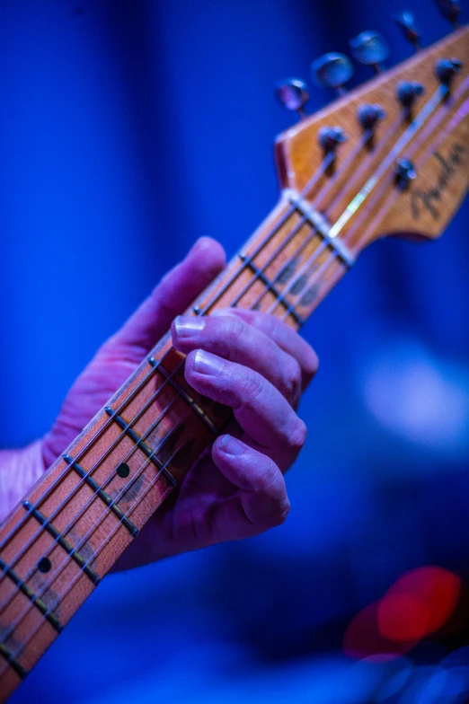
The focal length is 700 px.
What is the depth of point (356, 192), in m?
0.38
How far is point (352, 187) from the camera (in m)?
0.38
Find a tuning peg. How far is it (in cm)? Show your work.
Pixel: (332, 71)
Endpoints: (311, 70), (352, 72)
Apparent size = √((352 − 311)² + (72 − 70)²) = 41 px
Real size ≈ 2.2 cm
Distance from the camera = focal length × real size / apparent size = 700 × 2.2 / 41 = 37.6 cm
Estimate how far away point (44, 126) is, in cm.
53.1
